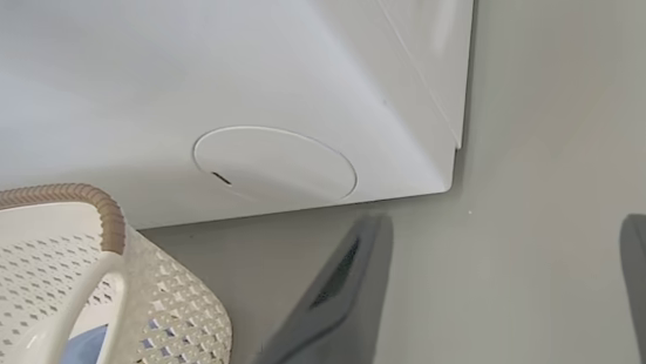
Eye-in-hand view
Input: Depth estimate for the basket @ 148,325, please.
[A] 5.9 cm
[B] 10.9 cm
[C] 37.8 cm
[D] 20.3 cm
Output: C
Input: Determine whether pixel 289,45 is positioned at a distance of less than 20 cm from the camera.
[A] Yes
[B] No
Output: B
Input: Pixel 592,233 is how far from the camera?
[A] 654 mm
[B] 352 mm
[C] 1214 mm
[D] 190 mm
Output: B
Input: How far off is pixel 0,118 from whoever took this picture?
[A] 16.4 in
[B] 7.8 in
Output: A
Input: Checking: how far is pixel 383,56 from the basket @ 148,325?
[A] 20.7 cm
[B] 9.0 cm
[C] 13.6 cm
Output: A
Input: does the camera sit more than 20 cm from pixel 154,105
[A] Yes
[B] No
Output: A
